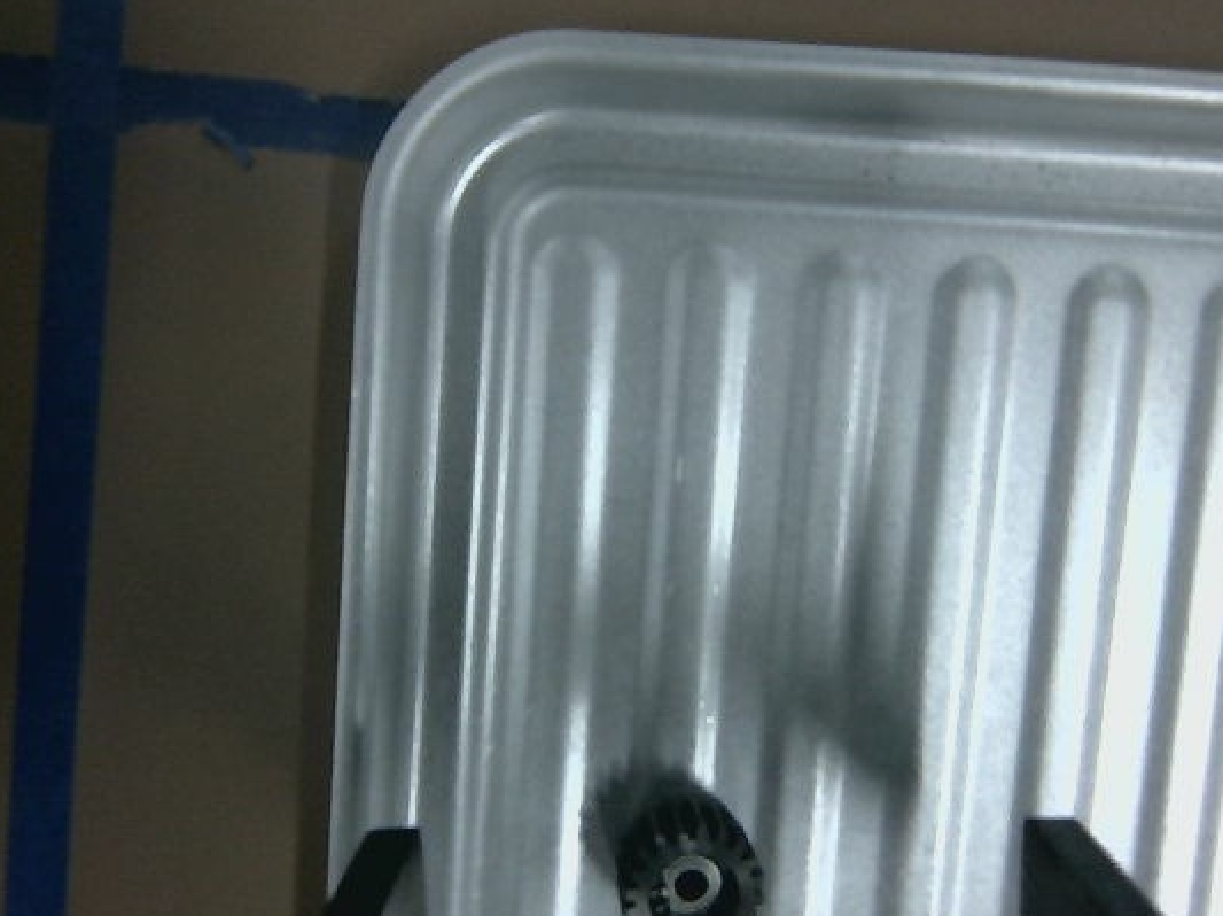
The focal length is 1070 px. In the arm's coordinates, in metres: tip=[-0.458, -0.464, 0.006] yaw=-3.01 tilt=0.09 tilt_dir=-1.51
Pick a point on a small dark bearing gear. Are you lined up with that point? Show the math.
Small dark bearing gear: at (684, 887)
Spot straight below the gripper: (716, 855)
Error right in the image ≈ -0.005 m
Error up in the image ≈ -0.005 m
Image right, in the arm's axes = (cos(yaw), sin(yaw)) = (cos(-3.01), sin(-3.01)) = (-0.991, -0.131)
Image up, in the arm's axes = (-sin(yaw), cos(yaw)) = (0.131, -0.991)
Move = error right · image right + error up · image up = -0.005 · (-0.991, -0.131) + (-0.005) · (0.131, -0.991) = (0.004, 0.006) m
New position = tip + move = (-0.458, -0.464) + (0.004, 0.006) = (-0.454, -0.458) m
Length of the move = √(0.004² + 0.006²) = 0.007 m
Lined up (within 0.02 m)? 0.007 < 0.02, so yes
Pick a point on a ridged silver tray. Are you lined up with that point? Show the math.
Ridged silver tray: at (590, 150)
Spot straight below the gripper: (716, 855)
Error right in the image ≈ -0.016 m
Error up in the image ≈ 0.106 m
Image right, in the arm's axes = (cos(yaw), sin(yaw)) = (cos(-3.01), sin(-3.01)) = (-0.991, -0.131)
Image up, in the arm's axes = (-sin(yaw), cos(yaw)) = (0.131, -0.991)
Move = error right · image right + error up · image up = -0.016 · (-0.991, -0.131) + 0.106 · (0.131, -0.991) = (0.030, -0.103) m
New position = tip + move = (-0.458, -0.464) + (0.030, -0.103) = (-0.428, -0.567) m
Length of the move = √(0.030² + (-0.103)²) = 0.107 m
Lined up (within 0.02 m)? 0.107 ≥ 0.02, so no
